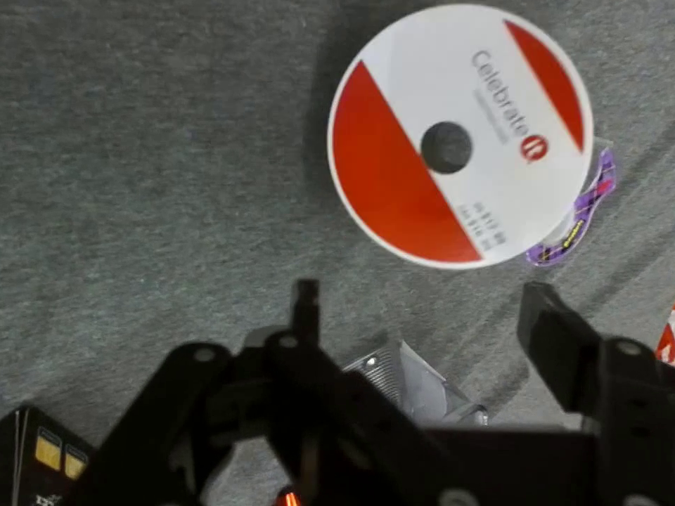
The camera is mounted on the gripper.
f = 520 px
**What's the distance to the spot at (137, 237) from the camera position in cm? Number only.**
21

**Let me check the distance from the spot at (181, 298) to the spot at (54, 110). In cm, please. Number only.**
9

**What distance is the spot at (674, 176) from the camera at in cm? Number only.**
40

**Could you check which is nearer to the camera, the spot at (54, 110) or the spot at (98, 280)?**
spot at (54, 110)

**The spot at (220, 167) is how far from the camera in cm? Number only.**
21

